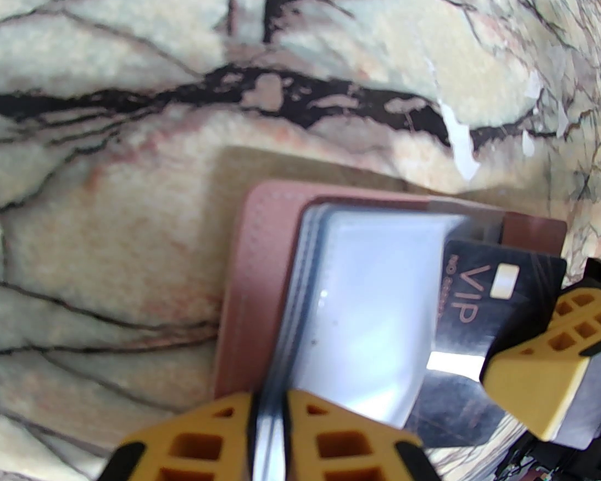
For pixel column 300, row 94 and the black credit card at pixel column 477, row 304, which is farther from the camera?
the black credit card at pixel column 477, row 304

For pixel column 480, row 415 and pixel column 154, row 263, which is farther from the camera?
pixel column 480, row 415

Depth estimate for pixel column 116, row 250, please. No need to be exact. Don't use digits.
three inches

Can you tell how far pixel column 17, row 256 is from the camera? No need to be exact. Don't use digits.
two inches

